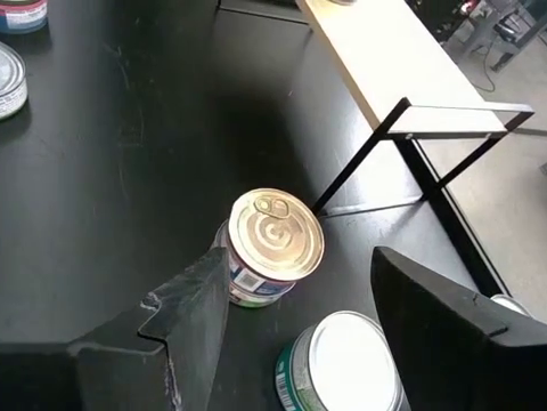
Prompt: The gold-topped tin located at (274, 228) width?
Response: 8.6 centimetres.

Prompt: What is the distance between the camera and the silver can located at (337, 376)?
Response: 27.4 centimetres.

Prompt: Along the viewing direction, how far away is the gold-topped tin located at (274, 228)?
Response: 31.4 centimetres.

